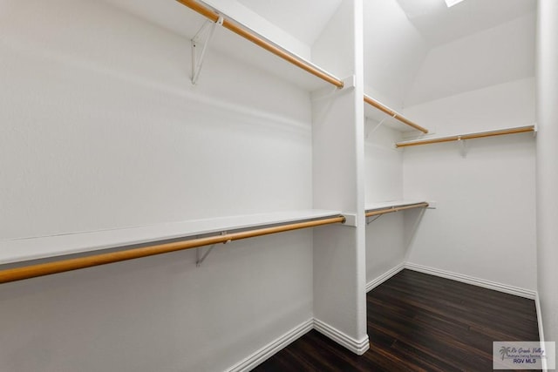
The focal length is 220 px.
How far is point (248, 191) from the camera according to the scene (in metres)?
1.32

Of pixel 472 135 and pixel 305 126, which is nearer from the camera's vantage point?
pixel 305 126

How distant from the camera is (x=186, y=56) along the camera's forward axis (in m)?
1.09

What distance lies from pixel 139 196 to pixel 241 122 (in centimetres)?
66

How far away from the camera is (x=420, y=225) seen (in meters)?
2.74

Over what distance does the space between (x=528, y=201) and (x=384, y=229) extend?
130cm

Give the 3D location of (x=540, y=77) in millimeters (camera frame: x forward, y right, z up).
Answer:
(1510, 1796, 741)

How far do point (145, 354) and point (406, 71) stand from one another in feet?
10.3

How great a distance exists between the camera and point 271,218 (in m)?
1.15

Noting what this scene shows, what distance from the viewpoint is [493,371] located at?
1259 mm

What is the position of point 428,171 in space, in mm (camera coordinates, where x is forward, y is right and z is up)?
(2670, 1812, 180)

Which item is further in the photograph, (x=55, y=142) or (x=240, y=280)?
(x=240, y=280)

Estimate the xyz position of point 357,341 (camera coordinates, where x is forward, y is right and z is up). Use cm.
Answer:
(141, 50, -99)

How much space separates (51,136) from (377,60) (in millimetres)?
2352

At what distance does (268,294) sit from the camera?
1.41 m

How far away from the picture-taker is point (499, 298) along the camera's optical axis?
207 cm

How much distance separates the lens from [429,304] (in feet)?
6.45

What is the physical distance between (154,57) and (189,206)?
706 mm

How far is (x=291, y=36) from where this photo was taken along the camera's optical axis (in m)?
1.55

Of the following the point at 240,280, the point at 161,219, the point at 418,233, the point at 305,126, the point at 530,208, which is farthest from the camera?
the point at 418,233

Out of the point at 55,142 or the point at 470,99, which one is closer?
the point at 55,142

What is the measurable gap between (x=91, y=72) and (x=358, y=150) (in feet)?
4.55

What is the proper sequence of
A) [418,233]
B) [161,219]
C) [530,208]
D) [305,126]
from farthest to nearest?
[418,233], [530,208], [305,126], [161,219]
